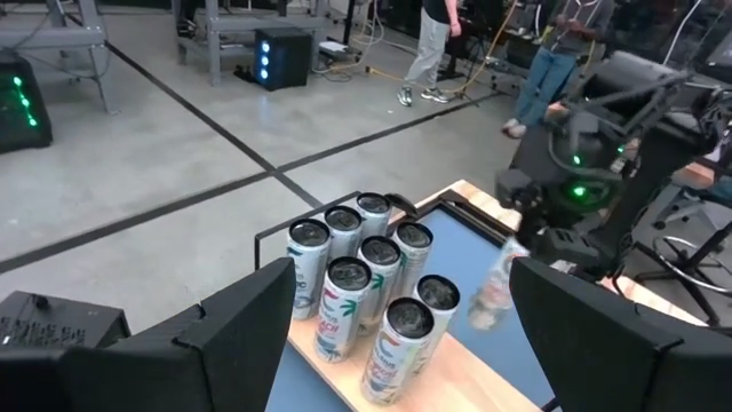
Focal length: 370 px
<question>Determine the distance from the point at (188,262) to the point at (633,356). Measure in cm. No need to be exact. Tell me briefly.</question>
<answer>The segment joining the point at (188,262) and the point at (633,356) has a length of 183cm.</answer>
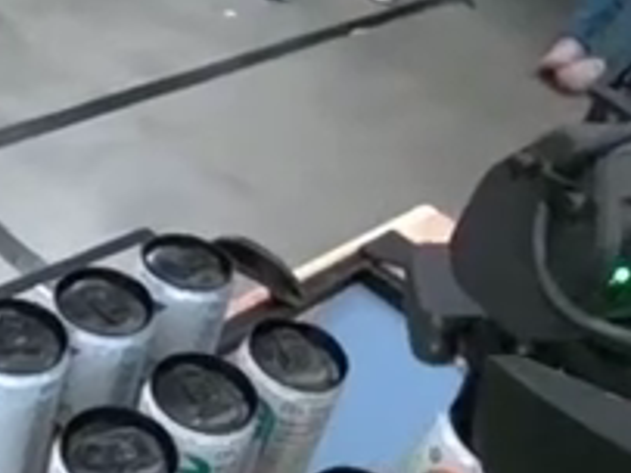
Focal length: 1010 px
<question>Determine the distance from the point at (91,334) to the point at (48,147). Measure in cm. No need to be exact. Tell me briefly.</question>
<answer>The segment joining the point at (91,334) and the point at (48,147) has a length of 205cm.</answer>
